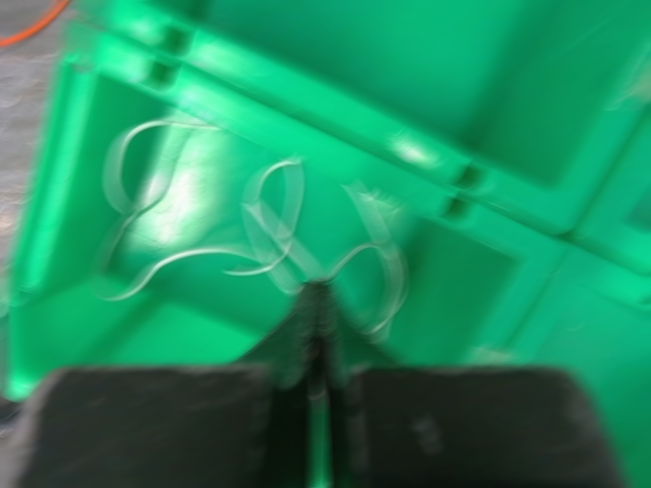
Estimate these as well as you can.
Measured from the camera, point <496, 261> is 12 cm away.
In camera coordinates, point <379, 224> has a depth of 19 cm.
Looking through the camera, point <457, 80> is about 18 cm away.
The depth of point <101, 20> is 10 cm.
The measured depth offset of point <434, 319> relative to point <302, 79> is 5 cm.
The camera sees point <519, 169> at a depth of 14 cm.
